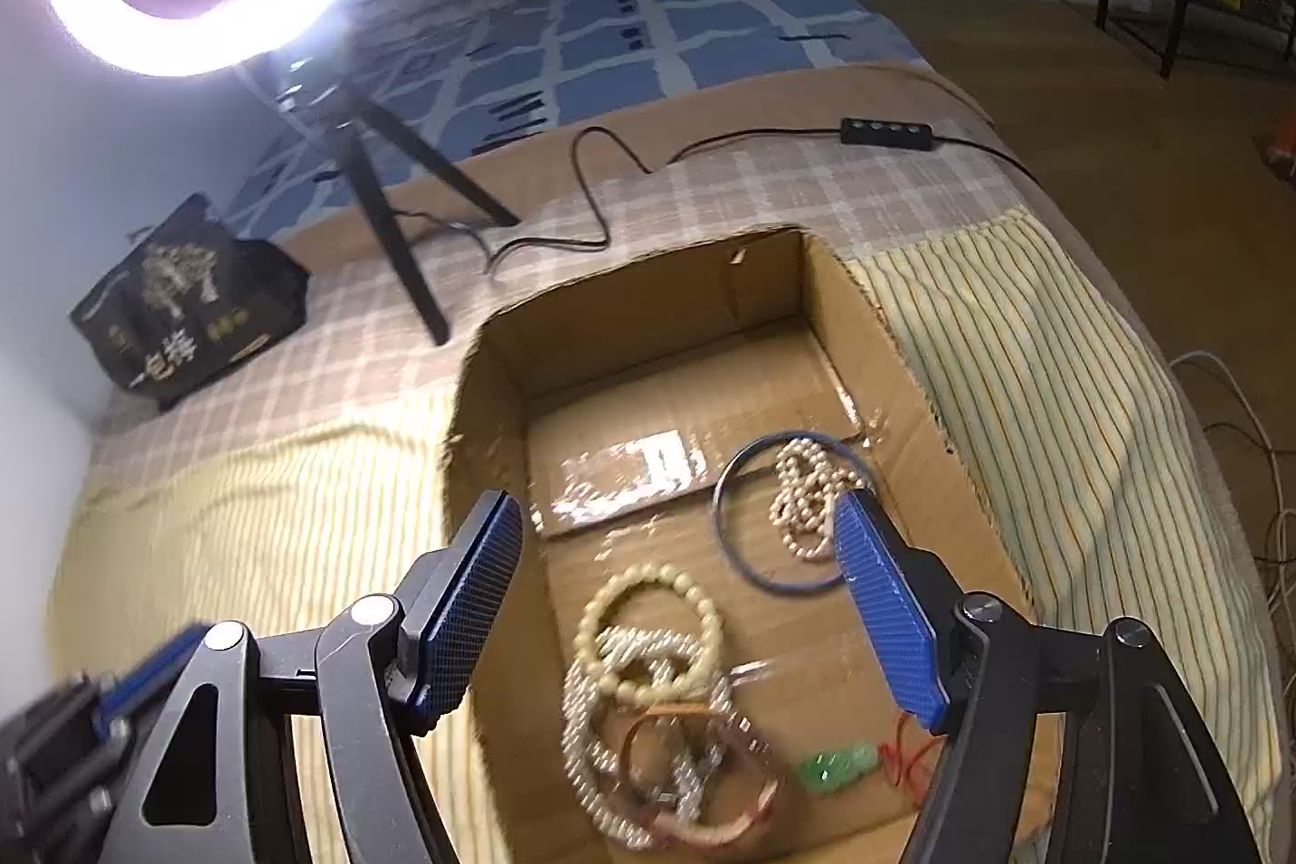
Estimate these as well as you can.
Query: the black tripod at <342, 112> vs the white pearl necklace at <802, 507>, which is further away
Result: The black tripod sits farther back.
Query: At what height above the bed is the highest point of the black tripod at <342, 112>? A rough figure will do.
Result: Its top is 15 cm up.
